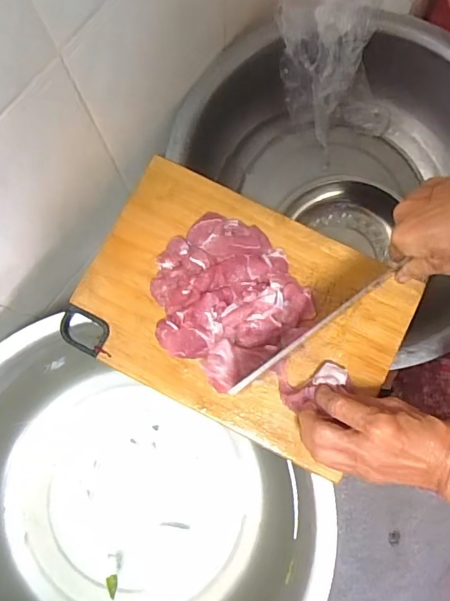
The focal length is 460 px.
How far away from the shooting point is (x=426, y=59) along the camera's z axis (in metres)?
0.57

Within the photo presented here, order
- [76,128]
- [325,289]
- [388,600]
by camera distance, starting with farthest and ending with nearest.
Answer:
[388,600]
[325,289]
[76,128]

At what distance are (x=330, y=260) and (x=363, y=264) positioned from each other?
0.112ft

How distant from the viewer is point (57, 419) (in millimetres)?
574

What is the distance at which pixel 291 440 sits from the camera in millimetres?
464

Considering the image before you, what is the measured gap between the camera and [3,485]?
1.810 ft

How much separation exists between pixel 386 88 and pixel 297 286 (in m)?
0.34

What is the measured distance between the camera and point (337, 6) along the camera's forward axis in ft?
1.79

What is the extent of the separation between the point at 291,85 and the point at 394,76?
133mm

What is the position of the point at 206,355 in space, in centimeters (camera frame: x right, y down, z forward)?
(-1.8, 5.5, 45.8)

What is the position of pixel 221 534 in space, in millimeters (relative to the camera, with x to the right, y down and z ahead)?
(-4, 276, 546)

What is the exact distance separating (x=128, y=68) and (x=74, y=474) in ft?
1.50

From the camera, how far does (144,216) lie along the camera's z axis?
501 mm

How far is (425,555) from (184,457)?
0.79 meters

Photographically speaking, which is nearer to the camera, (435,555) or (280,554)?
(280,554)

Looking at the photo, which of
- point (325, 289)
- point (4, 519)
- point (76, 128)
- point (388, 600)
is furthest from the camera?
point (388, 600)

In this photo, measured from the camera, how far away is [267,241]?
1.613ft

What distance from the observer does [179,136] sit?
0.54 metres

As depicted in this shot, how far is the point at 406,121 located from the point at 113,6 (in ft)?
1.43

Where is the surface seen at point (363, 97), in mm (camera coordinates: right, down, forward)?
(187, -274, 626)

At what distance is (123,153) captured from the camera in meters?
0.52

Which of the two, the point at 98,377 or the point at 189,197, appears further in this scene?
the point at 98,377

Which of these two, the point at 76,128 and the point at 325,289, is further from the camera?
the point at 325,289
